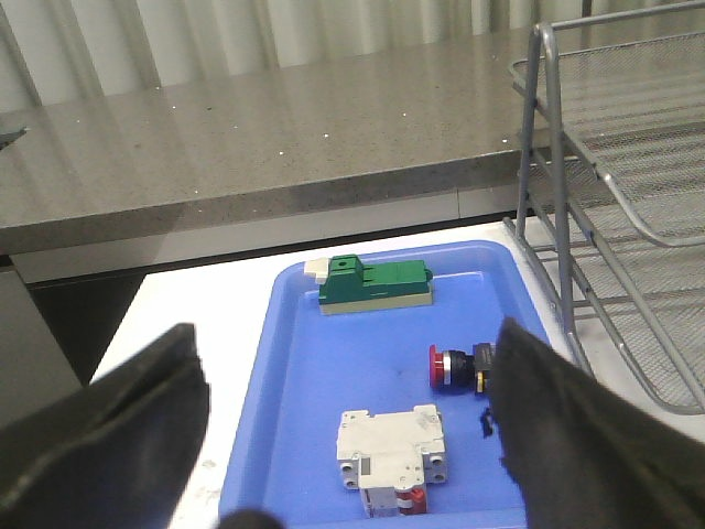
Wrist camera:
**Tell me how far into the scene the point at 213,359 sits, measured from the camera. Answer in cm. No need to be exact. Reply in plain English.**
I'd say 55 centimetres.

**If you measured straight from the point at 77,89 to the point at 650,442 with a ruler, what would you get, in cm? No need to be exact. Reply in plain English.**
Roughly 138 centimetres in a straight line.

**Taking the point at 650,442 as the closer one, how much farther is the point at 477,336, in cm? No need to be exact. Reply in plain English.**
About 44 centimetres further away.

**Estimate depth: the point at 680,114. Answer in cm. No need to be exact. Reply in plain English.**
It's 49 centimetres away.

**Need depth of the point at 294,331 from the camera. Answer in cm. No need to be exact. Reply in plain English.**
56 centimetres.

